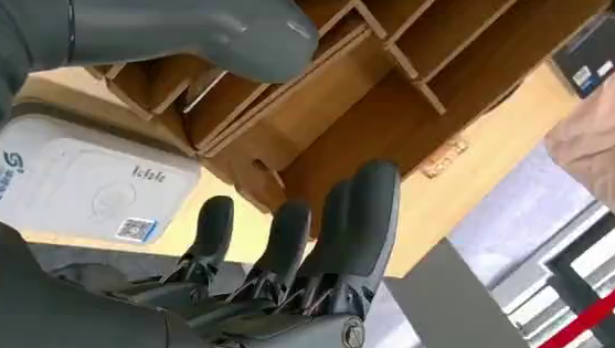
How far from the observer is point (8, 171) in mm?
275

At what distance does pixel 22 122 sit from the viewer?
265 millimetres

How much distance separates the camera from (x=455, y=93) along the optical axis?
249 mm

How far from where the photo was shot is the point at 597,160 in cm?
78.9

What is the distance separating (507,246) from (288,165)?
2881mm

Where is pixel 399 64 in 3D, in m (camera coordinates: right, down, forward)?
(0.046, -0.055, 0.245)

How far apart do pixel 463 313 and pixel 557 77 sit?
72.5 cm

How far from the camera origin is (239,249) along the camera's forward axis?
0.461 metres

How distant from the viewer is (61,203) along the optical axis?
0.990 ft

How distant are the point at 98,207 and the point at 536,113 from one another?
46.0 cm

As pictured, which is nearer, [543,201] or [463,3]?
[463,3]

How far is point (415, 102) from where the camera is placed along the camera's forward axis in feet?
0.856

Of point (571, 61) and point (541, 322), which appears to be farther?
point (541, 322)

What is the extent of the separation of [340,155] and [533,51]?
0.111m

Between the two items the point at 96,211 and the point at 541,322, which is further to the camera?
the point at 541,322

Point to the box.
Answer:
(421,10)

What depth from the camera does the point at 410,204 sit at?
1.811 feet

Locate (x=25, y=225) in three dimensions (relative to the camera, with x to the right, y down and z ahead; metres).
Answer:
(-0.178, 0.033, 0.302)

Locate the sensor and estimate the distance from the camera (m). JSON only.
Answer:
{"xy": [83, 180], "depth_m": 0.297}
